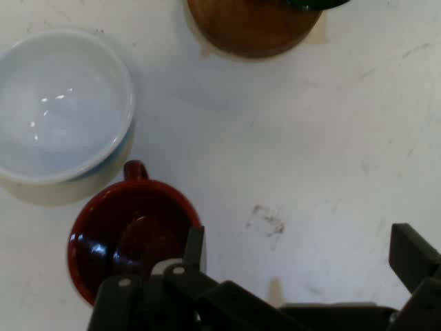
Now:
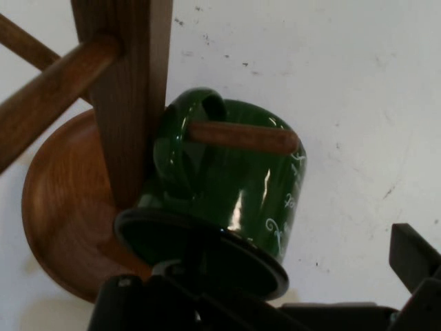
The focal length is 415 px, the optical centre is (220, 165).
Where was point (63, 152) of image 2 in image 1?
out of view
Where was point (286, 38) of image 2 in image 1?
out of view
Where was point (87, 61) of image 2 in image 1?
moved
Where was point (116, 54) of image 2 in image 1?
out of view
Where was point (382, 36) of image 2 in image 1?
out of view
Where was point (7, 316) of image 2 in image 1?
[202, 80]
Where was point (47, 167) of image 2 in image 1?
out of view
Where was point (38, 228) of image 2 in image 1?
[204, 24]
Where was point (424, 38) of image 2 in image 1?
out of view
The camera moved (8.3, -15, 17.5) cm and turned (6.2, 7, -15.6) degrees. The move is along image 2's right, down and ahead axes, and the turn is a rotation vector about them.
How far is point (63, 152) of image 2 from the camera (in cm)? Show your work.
Same point in image 1: out of view, so can't triangulate
Depth by eye ≈ 30.4 cm
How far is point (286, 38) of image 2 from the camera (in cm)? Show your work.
Same point in image 1: out of view, so can't triangulate
Depth by eye ≈ 39.5 cm
